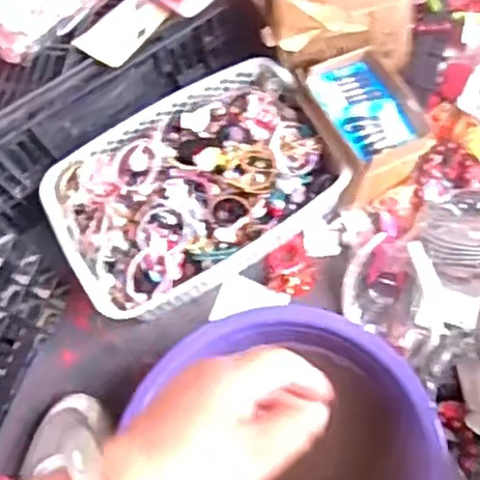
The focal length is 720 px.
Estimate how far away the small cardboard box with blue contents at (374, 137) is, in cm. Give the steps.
Edges: (346, 53), (394, 190)
Physical size ≈ 16.2 cm
Size in the image = sqrt((394 - 346)^2 + (190 - 53)^2) = 145 px
Distance = focal length * physical size / size in the image = 720 * 16.2 / 145 = 80.4 cm
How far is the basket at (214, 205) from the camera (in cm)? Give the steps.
Edges: (65, 260), (320, 113)
Physical size ≈ 32.5 cm
Size in the image = sqrt((320 - 65)^2 + (260 - 113)^2) = 294 px
Distance = focal length * physical size / size in the image = 720 * 32.5 / 294 = 79.6 cm
